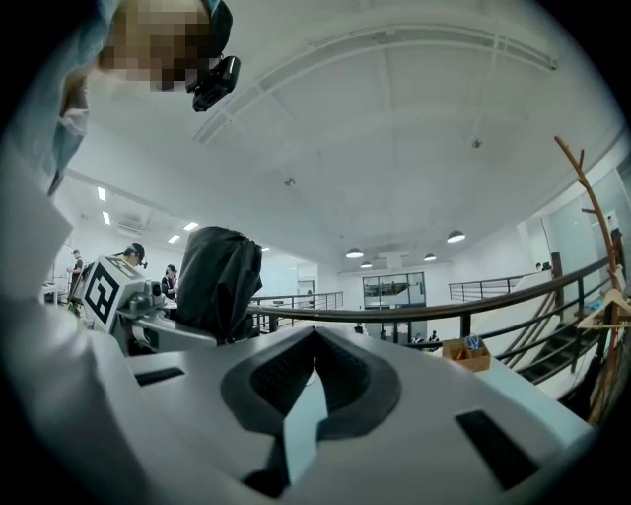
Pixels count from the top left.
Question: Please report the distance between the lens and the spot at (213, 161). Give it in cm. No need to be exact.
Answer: Around 192cm.

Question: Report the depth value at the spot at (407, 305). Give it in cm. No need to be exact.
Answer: Maybe 592cm.

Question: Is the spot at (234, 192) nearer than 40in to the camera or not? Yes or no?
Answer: No.

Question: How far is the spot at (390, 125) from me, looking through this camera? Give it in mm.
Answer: Somewhere near 1785mm.

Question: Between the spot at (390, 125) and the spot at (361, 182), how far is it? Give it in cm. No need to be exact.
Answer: ~136cm

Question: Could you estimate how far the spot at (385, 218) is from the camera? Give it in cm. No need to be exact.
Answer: I'd estimate 424cm.

